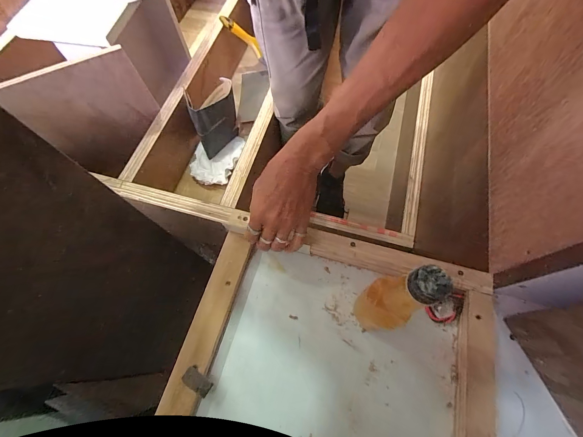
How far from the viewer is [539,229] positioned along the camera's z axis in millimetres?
333

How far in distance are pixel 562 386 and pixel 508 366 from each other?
5.0 centimetres

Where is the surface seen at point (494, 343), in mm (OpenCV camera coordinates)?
(260, 160, 366)

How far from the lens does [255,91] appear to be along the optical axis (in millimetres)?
981

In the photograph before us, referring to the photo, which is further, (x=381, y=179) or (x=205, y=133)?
(x=381, y=179)

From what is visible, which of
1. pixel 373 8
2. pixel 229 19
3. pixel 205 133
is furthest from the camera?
pixel 229 19

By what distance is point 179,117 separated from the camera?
2.412 feet

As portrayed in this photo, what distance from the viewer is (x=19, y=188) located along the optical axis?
14.10 inches

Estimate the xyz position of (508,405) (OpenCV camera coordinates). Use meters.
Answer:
(0.263, 0.227, 0.347)

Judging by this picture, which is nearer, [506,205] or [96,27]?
[506,205]

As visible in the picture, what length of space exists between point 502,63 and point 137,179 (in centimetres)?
76.2

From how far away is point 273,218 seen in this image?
0.36 m

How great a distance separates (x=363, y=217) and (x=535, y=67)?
2.285 feet

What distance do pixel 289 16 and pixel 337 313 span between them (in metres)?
0.47

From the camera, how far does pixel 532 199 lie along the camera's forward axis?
357mm

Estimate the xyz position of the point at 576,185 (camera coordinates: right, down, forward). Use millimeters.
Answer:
(296, -35, 297)

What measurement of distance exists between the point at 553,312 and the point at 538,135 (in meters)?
0.22

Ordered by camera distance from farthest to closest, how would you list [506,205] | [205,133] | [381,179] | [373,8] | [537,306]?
[381,179] > [205,133] > [373,8] > [506,205] > [537,306]

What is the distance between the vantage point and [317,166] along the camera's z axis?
1.142 feet

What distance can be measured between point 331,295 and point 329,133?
0.763ft

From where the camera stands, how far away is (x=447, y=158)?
66.5 cm

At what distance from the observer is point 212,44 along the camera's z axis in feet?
2.70
